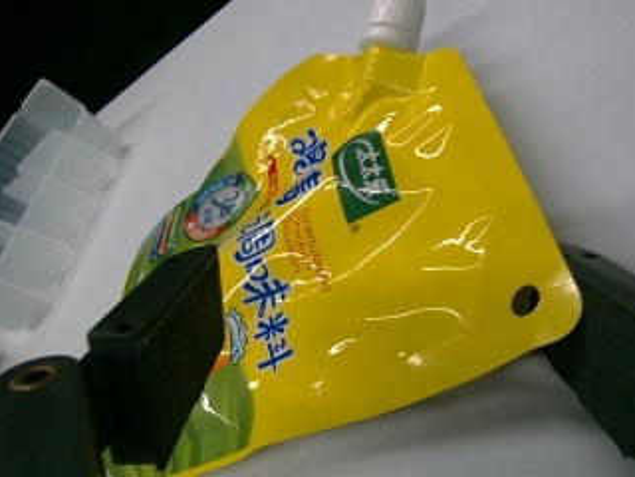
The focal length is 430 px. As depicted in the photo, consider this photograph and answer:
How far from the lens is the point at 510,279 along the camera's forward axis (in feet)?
0.29

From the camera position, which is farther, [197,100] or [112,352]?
[197,100]

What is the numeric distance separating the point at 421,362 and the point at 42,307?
391 millimetres

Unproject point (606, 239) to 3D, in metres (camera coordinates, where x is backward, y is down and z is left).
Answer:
(-0.109, 0.000, -0.076)

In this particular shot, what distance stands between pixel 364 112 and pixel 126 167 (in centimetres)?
34.7

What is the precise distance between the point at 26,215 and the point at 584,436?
437 millimetres

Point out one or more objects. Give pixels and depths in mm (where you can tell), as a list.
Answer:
- container [8,229]
- pouch [364,247]: 143 mm

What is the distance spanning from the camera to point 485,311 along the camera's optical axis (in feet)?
0.30

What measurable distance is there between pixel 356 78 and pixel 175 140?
0.25 metres

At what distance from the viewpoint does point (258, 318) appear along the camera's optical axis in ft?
0.53

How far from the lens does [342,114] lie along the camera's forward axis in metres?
0.17

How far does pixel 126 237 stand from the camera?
1.143 ft

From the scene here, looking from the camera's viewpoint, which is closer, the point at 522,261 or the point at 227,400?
the point at 522,261

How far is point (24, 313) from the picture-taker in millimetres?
386

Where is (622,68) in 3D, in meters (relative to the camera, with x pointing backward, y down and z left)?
(-0.127, -0.052, -0.094)

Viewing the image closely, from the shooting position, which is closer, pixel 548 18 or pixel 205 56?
pixel 548 18

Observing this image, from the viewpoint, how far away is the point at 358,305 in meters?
0.14

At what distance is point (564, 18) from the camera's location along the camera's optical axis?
0.494 ft
